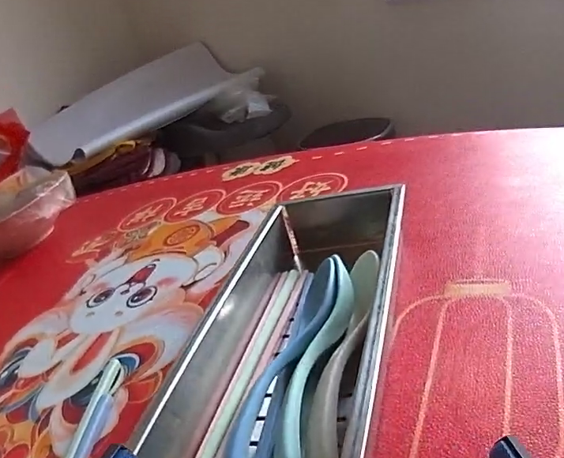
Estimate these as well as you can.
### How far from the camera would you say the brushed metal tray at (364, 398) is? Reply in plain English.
The brushed metal tray at (364, 398) lies at roughly 0.162 meters from the camera.

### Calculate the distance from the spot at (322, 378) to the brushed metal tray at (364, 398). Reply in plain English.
The straight-line distance between the spot at (322, 378) and the brushed metal tray at (364, 398) is 0.050 meters.

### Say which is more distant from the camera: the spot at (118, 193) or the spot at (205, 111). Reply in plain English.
Between the spot at (118, 193) and the spot at (205, 111), the one lying at greater depth is the spot at (205, 111).

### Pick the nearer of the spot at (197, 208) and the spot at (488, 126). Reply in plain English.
From the camera's viewpoint, the closer of the spot at (197, 208) and the spot at (488, 126) is the spot at (197, 208).

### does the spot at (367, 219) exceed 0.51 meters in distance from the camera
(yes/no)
no

